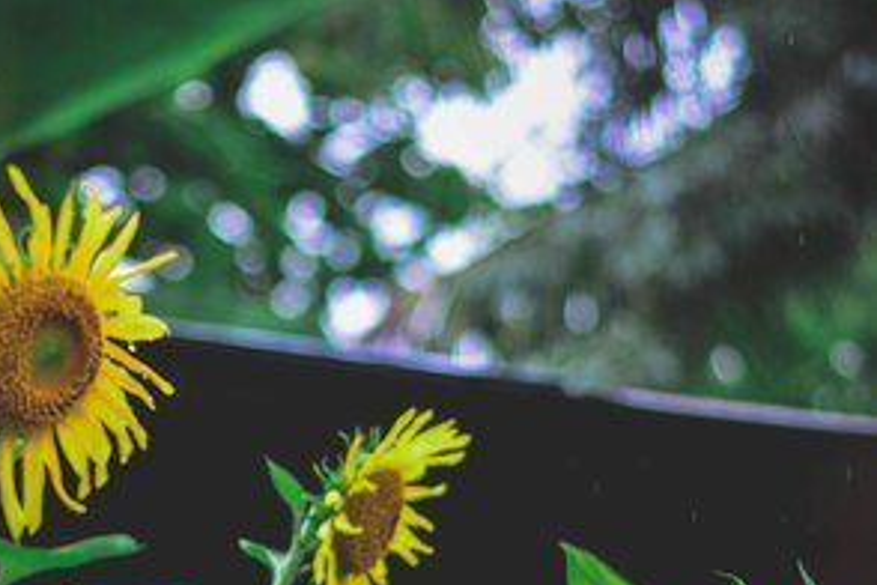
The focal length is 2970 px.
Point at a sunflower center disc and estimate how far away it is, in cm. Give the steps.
Location: (34, 356)
Endpoints: (1, 431), (67, 285)
Size in pixels = √((67 - 1)² + (431 - 285)²) = 160 px
Actual size ≈ 6.8 cm
Distance = focal length · actual size / size in pixels = 2970 · 6.8 / 160 = 126.2 cm
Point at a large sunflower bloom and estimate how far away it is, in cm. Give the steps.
Location: (31, 353)
Endpoints: (13, 535), (70, 195)
Size in pixels = √((70 - 13)² + (535 - 195)²) = 345 px
Actual size ≈ 14.6 cm
Distance = focal length · actual size / size in pixels = 2970 · 14.6 / 345 = 125.7 cm
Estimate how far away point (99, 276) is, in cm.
128.1
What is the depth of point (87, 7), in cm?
394.0
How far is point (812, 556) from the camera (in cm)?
174.4
